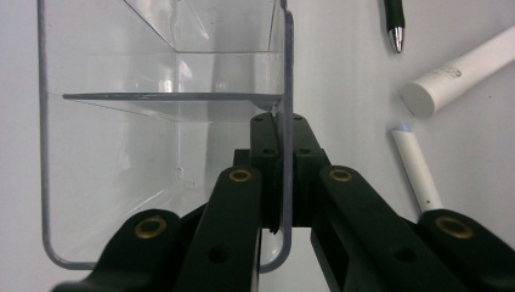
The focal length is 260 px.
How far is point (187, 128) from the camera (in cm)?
19.4
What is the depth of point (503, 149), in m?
0.179
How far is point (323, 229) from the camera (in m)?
0.071
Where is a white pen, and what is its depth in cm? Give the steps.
Position in the image: (412, 156)
Edges: (407, 172), (426, 164)
Span in the image = sqrt((426 - 407)^2 + (172 - 164)^2) = 21 px
Actual span: about 1.3 cm
Distance = focal length * actual span / span in the image = 260 * 1.3 / 21 = 16.1 cm
